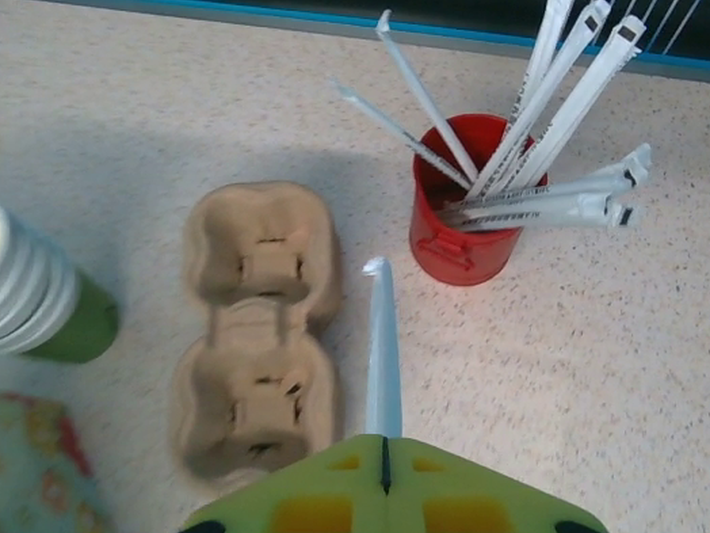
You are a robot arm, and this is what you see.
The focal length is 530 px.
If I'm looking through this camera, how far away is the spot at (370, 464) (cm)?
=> 7.8 centimetres
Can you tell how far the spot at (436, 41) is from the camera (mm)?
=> 558 millimetres
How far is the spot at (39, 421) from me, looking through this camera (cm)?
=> 40.2 centimetres
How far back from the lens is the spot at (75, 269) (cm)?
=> 38.3 centimetres
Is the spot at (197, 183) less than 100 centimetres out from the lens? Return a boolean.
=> true
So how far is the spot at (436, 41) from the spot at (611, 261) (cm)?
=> 29.1 centimetres
